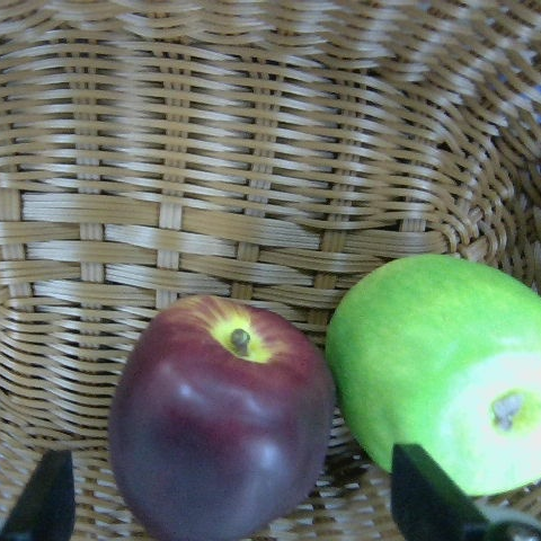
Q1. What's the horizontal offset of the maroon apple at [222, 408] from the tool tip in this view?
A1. left: 0.3 cm

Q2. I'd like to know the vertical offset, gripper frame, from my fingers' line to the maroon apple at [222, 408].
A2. up: 2.1 cm

